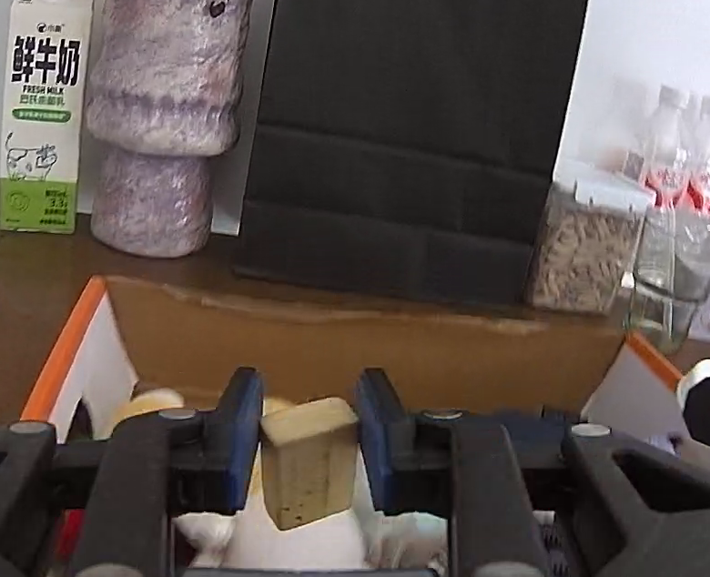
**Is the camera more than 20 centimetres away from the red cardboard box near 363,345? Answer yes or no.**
Yes.

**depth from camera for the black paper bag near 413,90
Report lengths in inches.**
The black paper bag near 413,90 sits about 20.9 inches away.

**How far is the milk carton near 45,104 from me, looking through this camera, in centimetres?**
I'd estimate 51.6 centimetres.

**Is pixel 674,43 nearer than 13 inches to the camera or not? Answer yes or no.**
No.

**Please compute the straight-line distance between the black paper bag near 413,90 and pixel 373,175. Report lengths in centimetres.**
I'd say 7.7 centimetres.

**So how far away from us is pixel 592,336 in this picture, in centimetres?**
About 41.1 centimetres.

